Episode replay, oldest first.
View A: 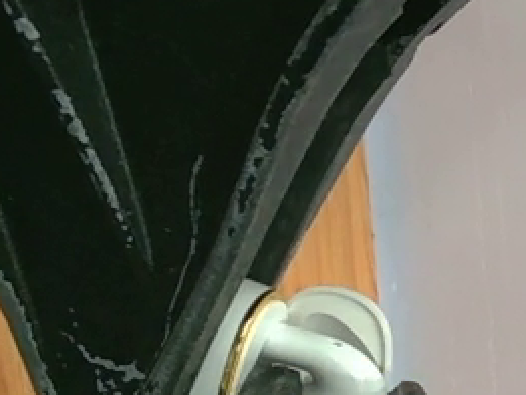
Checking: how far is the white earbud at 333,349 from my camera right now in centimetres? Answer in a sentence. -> Measured from the camera, the white earbud at 333,349 is 14.0 cm away.
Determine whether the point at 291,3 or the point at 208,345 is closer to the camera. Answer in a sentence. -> Of the point at 208,345 and the point at 291,3, the one nearer the lens is the point at 291,3.
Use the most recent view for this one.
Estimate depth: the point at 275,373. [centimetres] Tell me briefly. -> The point at 275,373 is at a depth of 13.9 cm.
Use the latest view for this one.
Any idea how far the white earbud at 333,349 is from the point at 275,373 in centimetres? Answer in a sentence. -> The estimated distance from the point at 275,373 to the white earbud at 333,349 is 1.0 cm.
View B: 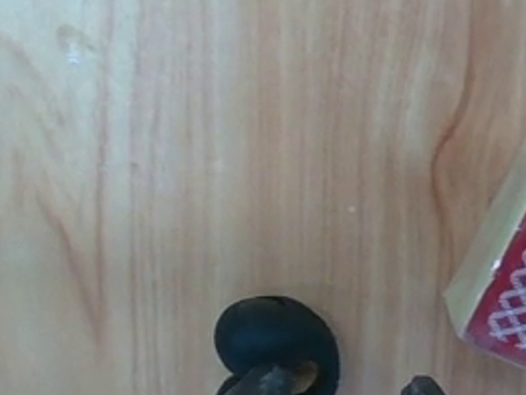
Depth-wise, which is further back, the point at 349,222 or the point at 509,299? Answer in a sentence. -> Between the point at 349,222 and the point at 509,299, the one lying at greater depth is the point at 349,222.
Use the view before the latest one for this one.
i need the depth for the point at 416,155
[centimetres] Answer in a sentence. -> The distance between the lens and the point at 416,155 is 68.6 cm.
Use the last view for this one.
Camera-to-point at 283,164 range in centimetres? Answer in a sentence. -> Seen from the camera, the point at 283,164 lies at a depth of 15.2 cm.
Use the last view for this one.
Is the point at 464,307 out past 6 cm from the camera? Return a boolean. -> True
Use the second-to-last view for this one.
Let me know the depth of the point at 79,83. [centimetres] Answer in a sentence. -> The camera is separated from the point at 79,83 by 11.5 cm.
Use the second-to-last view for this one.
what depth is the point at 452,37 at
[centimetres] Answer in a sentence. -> As far as I can tell, the point at 452,37 is 66.8 cm from the camera.
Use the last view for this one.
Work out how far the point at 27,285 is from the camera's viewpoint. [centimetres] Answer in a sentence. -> The point at 27,285 lies at roughly 16.2 cm from the camera.
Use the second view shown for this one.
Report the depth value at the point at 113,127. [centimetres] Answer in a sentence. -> The camera sees the point at 113,127 at a depth of 15.3 cm.
